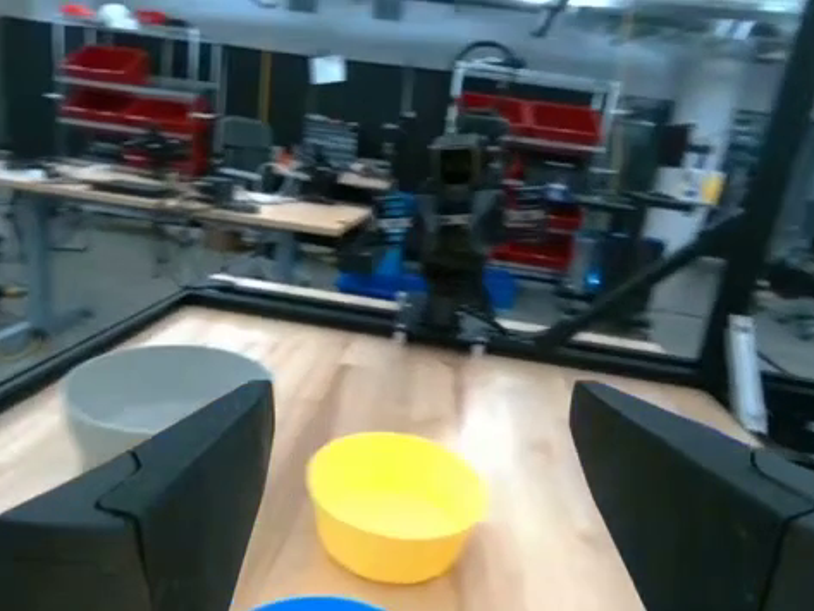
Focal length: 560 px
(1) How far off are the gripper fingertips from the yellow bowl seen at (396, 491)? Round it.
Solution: about 13 in
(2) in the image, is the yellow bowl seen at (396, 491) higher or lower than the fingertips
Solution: lower
